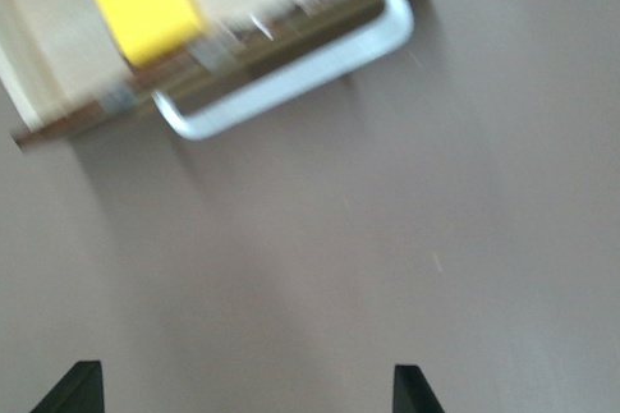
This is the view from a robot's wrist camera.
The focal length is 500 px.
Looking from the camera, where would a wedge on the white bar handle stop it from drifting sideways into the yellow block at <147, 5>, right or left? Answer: Left
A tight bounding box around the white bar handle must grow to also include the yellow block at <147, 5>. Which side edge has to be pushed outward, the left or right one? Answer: Left
